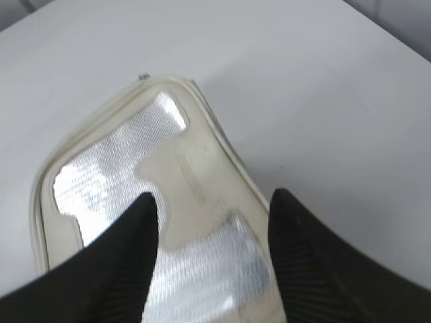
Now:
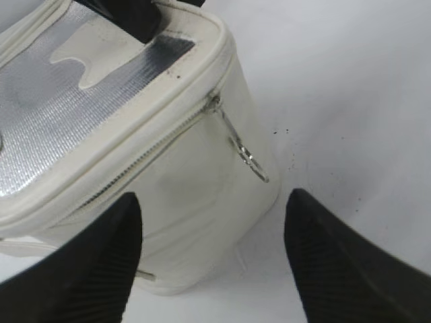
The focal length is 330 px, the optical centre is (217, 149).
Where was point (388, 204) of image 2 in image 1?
out of view
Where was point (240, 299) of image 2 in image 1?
out of view
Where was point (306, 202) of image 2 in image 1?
on the gripper
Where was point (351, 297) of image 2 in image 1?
on the gripper
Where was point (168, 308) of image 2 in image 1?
out of view
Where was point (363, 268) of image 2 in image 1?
on the gripper
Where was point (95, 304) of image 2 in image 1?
on the gripper
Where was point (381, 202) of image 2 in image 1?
out of view
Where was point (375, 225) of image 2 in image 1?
out of view
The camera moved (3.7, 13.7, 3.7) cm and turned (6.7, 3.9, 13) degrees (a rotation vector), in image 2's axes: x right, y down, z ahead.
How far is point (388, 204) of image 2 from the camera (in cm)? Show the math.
Same point in image 1: out of view, so can't triangulate
Estimated depth ≈ 21.9 cm
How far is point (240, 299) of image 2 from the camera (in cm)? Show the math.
Same point in image 1: out of view, so can't triangulate
Estimated depth ≈ 21.7 cm
